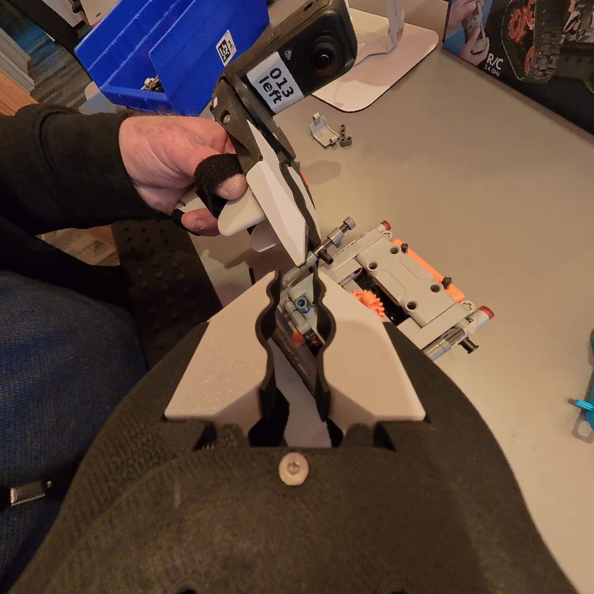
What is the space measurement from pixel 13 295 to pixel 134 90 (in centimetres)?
42.6

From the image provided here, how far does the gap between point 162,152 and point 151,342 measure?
0.20m

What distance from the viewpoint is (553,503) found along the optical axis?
0.558 feet

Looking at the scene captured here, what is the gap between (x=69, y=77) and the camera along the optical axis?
3.08 metres

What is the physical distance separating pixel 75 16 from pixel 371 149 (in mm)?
4046

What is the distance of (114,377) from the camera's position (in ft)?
0.74

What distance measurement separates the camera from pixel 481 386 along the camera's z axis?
0.20 metres

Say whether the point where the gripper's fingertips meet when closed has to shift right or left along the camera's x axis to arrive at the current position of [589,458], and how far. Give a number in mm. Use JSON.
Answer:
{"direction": "right", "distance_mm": 202}

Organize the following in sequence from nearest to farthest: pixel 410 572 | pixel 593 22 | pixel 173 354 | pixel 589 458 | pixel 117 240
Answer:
pixel 410 572 < pixel 173 354 < pixel 589 458 < pixel 593 22 < pixel 117 240

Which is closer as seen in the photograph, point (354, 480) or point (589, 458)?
point (354, 480)

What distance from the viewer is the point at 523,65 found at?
263 mm

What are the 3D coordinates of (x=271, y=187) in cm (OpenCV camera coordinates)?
(-1.5, -6.6, 15.0)

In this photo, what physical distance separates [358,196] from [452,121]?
0.14m

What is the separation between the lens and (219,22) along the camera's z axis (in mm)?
399

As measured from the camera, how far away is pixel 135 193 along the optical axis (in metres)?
0.22

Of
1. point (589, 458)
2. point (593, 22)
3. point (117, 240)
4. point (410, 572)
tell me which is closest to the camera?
point (410, 572)

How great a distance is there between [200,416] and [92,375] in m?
0.21

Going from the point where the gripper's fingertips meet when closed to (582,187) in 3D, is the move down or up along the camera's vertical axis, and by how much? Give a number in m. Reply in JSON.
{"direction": "up", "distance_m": 0.086}

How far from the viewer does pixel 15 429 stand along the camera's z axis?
15.4 centimetres

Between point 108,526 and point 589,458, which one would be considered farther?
point 589,458

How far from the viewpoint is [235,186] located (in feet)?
0.53

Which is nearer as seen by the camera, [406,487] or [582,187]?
[406,487]

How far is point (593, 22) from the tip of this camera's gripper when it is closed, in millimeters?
323

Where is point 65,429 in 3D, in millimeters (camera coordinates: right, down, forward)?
(-164, 94, 176)

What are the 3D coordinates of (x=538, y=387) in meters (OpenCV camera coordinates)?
(0.187, 0.070, 0.193)

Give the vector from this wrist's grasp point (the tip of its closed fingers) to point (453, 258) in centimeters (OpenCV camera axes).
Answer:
(15.1, -2.3, 9.0)

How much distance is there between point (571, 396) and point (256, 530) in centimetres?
25.8
